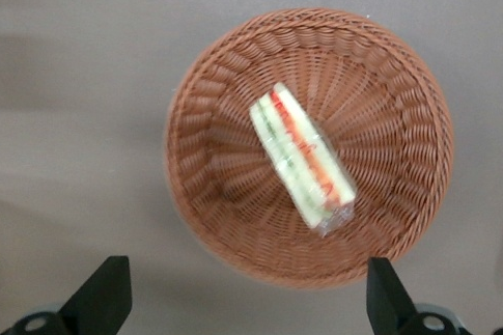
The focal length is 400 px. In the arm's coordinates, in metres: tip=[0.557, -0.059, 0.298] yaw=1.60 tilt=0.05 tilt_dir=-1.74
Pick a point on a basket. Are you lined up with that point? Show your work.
Basket: at (374, 98)
Going straight down, the gripper lands at: (277, 153)
Gap right in the image ≈ 0.102 m
Gap up in the image ≈ 0.048 m
Image right, in the arm's axes = (cos(yaw), sin(yaw)) = (cos(1.60), sin(1.60)) = (-0.029, 1.000)
Image up, in the arm's axes = (-sin(yaw), cos(yaw)) = (-1.000, -0.029)
Move = gap right · image right + gap up · image up = 0.102 · (-0.029, 1.000) + 0.048 · (-1.000, -0.029) = (-0.051, 0.101) m
Goal = tip + move = (0.557, -0.059) + (-0.051, 0.101) = (0.506, 0.042) m
Length of the move = √((-0.051)² + 0.101²) = 0.113 m
Lined up (within 0.02 m)? 0.113 ≥ 0.02, so no
